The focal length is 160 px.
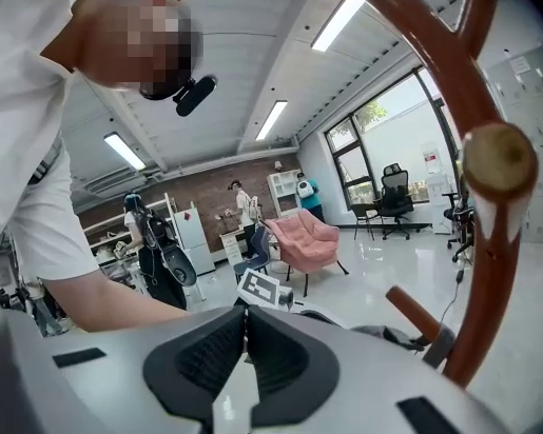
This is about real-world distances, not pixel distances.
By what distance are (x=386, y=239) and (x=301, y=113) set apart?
3229mm

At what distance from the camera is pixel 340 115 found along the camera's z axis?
3.370 metres

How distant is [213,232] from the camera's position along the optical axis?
4.075 m

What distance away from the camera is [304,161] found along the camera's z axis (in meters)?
4.929

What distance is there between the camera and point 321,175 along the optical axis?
14.768 feet

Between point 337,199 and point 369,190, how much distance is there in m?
0.864

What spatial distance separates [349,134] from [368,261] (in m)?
3.080

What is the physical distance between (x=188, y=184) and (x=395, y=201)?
474.7 cm

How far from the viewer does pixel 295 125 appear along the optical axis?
159.74 inches

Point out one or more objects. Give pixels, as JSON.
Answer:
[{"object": "pink armchair", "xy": [304, 242]}, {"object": "stand", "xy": [472, 310]}]

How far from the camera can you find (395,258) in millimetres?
1831

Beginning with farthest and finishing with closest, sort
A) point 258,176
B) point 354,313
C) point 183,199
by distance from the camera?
point 258,176, point 183,199, point 354,313

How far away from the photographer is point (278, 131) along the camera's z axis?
4.091 meters

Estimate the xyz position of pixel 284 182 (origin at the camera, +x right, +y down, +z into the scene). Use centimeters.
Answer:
(37.6, -99.9, 463.8)

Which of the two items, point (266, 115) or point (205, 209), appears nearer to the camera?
point (266, 115)

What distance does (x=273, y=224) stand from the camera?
210.2cm

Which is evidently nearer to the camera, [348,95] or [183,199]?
[348,95]

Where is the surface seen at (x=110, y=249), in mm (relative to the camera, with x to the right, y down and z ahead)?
(-3926, 727, 2686)
